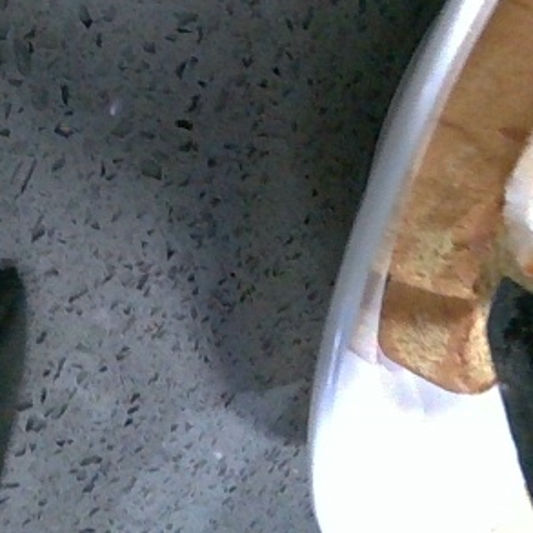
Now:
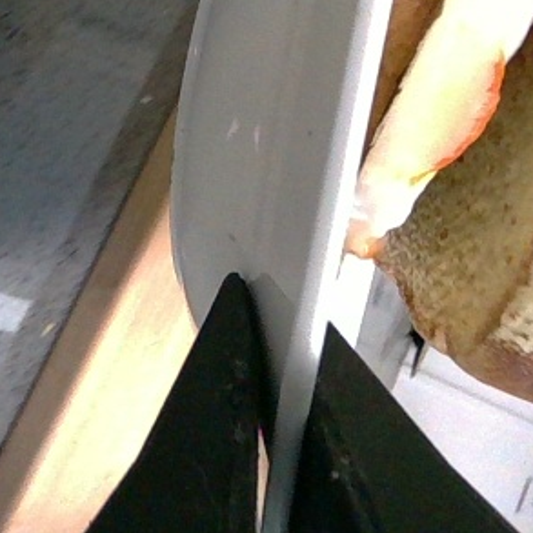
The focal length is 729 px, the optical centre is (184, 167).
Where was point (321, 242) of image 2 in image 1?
moved
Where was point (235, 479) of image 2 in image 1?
on the gripper
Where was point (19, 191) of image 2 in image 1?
hidden
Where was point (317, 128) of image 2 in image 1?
moved
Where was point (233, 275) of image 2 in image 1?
on the gripper
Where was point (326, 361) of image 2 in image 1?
on the gripper
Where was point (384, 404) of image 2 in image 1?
on the gripper
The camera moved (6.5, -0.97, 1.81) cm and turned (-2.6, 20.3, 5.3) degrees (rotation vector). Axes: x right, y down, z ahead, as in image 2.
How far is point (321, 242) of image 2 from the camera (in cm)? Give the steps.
In image 1: it moved, so can't triangulate
Depth: about 7.4 cm
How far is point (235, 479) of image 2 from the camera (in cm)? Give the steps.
In image 1: it moves with the camera, so can't triangulate
Depth: about 6.5 cm
